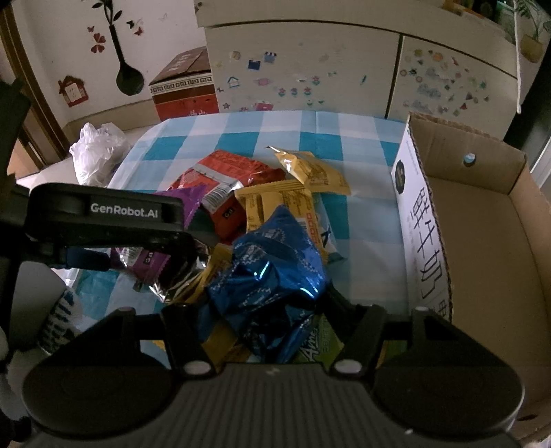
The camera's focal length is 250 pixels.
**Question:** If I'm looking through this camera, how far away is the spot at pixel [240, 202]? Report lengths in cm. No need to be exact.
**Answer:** 22 centimetres

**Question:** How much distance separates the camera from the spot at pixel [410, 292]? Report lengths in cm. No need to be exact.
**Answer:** 18 centimetres

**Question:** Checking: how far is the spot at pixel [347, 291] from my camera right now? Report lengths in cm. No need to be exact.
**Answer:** 20 centimetres

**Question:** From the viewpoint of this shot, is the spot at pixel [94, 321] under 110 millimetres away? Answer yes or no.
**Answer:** no

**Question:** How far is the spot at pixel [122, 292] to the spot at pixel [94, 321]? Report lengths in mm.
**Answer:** 44 millimetres

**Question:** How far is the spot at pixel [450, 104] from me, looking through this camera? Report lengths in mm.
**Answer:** 295 millimetres

